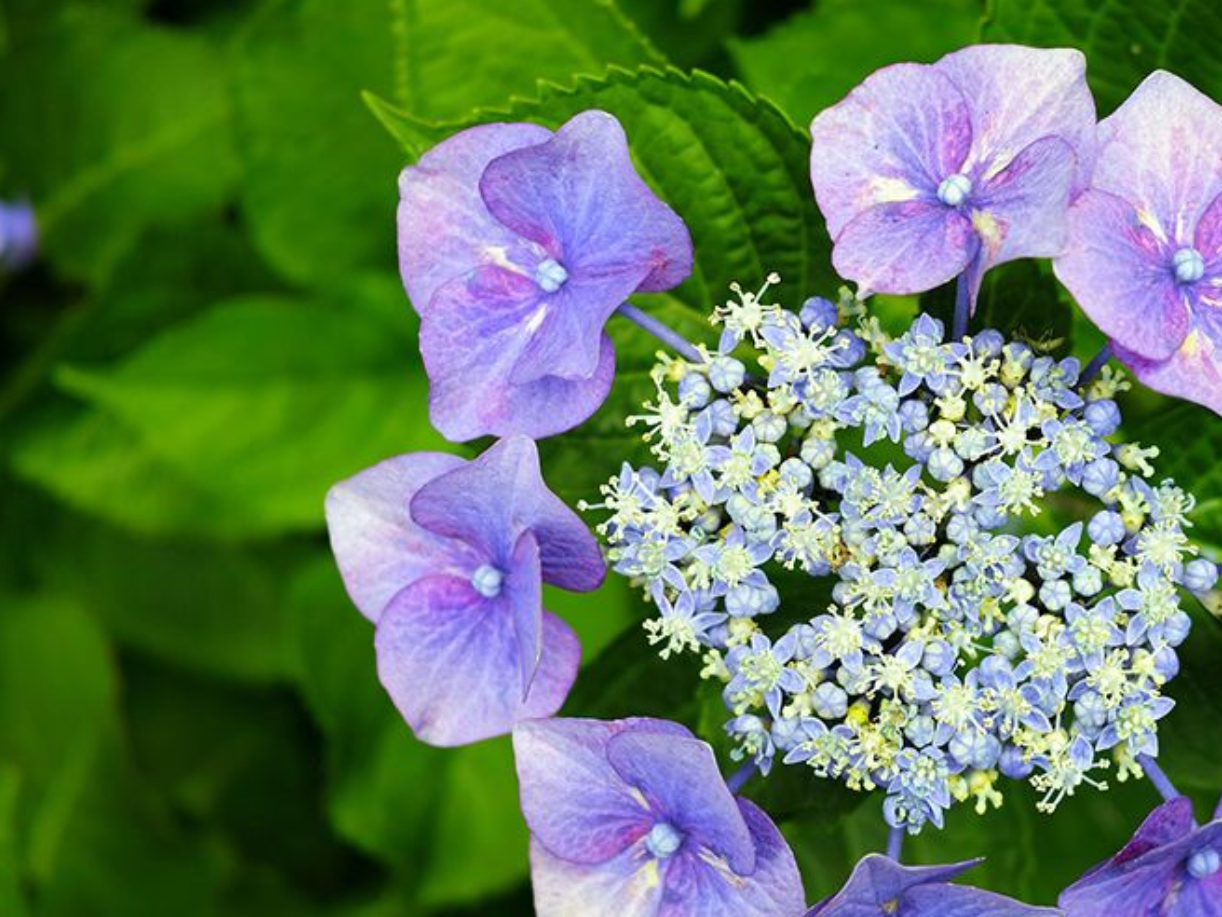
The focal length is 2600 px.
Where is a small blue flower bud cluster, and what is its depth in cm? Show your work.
Location: (911, 556)
Endpoints: (638, 416), (1168, 701)
Apparent size = sqrt((1168 - 638)**2 + (701 - 416)**2) = 602 px
Real size ~ 5.7 cm
Depth = focal length * real size / apparent size = 2600 * 5.7 / 602 = 24.6 cm
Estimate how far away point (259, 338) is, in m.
0.355
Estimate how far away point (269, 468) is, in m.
0.352
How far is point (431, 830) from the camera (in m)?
0.358
